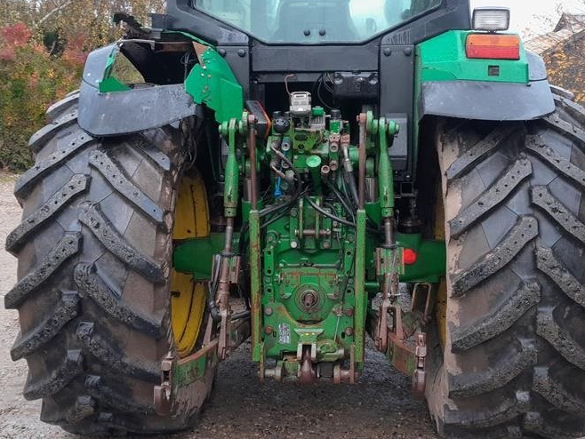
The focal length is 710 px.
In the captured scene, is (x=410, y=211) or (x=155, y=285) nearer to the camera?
(x=155, y=285)

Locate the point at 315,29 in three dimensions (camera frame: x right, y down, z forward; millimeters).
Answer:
(100, -832, 3091)

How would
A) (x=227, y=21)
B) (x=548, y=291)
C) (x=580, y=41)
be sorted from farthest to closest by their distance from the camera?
(x=580, y=41)
(x=227, y=21)
(x=548, y=291)

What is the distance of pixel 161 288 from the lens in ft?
8.38

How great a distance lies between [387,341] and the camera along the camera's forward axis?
8.73 ft

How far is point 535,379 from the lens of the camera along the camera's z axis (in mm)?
2434

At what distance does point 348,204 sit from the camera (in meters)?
2.80

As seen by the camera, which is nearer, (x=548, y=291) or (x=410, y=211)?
(x=548, y=291)

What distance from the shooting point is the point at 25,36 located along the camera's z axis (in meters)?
15.4

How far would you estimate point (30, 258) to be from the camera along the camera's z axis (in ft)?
8.49

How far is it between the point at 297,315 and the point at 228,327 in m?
0.27

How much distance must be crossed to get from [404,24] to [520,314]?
1.37 m

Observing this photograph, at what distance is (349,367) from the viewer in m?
2.71

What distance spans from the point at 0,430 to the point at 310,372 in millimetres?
1474

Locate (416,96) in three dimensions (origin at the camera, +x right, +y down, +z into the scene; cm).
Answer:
(52, -52, 298)

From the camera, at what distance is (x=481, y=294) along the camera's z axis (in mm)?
2439

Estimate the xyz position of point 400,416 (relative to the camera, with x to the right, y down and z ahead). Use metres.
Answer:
(0.48, 0.88, 3.24)

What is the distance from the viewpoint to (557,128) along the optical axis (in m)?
2.66

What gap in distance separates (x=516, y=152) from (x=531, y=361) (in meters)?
0.74

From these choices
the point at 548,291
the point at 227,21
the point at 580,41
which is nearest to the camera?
the point at 548,291

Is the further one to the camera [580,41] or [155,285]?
[580,41]

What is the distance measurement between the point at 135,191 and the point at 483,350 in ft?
4.36

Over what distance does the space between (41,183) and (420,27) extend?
5.52 feet
